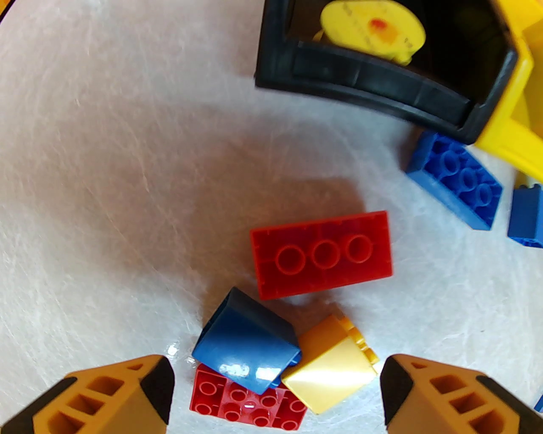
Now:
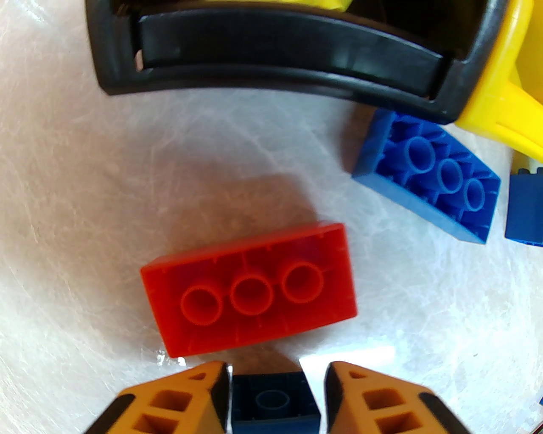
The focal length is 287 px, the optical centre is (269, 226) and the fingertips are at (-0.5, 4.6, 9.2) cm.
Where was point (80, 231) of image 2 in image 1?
[199, 186]
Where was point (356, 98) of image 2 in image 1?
[416, 122]
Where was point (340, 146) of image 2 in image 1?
[398, 153]
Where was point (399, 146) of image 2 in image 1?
[438, 156]
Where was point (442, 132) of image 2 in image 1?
[464, 150]
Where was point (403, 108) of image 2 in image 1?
[442, 132]
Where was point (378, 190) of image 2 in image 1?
[421, 185]
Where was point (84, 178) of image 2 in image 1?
[209, 145]
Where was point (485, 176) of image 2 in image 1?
[492, 184]
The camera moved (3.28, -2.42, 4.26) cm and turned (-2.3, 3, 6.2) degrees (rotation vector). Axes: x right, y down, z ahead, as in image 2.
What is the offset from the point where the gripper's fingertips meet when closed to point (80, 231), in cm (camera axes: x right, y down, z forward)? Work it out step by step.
Match in image 1: (199, 186)
Lens distortion: too large to triangulate
Estimated depth ~ 9.9 cm
Right of the camera ~ -7.9 cm
Down from the camera ~ 0.2 cm
Offset = (right, down, depth) - fingertips = (-7.9, 0.2, 9.9) - (-0.5, 4.6, 9.2) = (-7.4, -4.4, 0.7) cm
Between the fingers? no
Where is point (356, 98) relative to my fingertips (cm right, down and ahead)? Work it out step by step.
Match in image 1: (416, 122)
Lens distortion: too large to triangulate
Estimated depth ~ 7.9 cm
Right of the camera ~ 2.7 cm
Down from the camera ~ -4.0 cm
Offset = (right, down, depth) - fingertips = (2.7, -4.0, 7.9) - (-0.5, 4.6, 9.2) = (3.2, -8.6, -1.3) cm
Between the fingers? no
